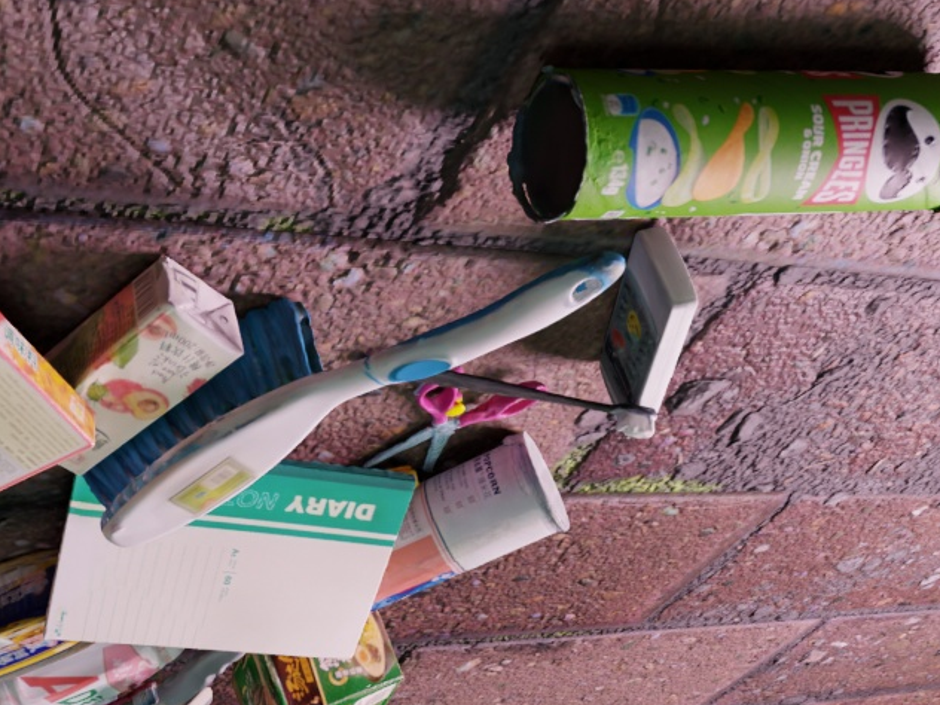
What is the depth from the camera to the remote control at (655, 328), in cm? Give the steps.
Edge pixels: (664, 228), (617, 405)
True span parallel to the image plane ≈ 10.6 cm
Apparent span = √((664 − 617)² + (405 − 228)²) = 183 px
Focal length ≈ 1360 px
Depth = focal length × true span ÷ apparent span = 1360 × 10.6 ÷ 183 = 78.8 cm
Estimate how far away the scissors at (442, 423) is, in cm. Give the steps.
Edge pixels: (360, 464), (533, 402)
True span parallel to the image plane ≈ 11.6 cm
Apparent span = √((533 − 360)² + (464 − 402)²) = 184 px
Depth = focal length × true span ÷ apparent span = 1360 × 11.6 ÷ 184 = 85.7 cm
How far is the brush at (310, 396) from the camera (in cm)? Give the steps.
Edge pixels: (105, 536), (620, 253)
True span parallel to the image plane ≈ 29.9 cm
Apparent span = √((620 − 105)² + (536 − 253)²) = 588 px
Depth = focal length × true span ÷ apparent span = 1360 × 29.9 ÷ 588 = 69.2 cm
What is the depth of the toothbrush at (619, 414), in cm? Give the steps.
Edge pixels: (416, 380), (655, 425)
True span parallel to the image plane ≈ 14.1 cm
Apparent span = √((655 − 416)² + (425 − 380)²) = 243 px
Depth = focal length × true span ÷ apparent span = 1360 × 14.1 ÷ 243 = 78.9 cm
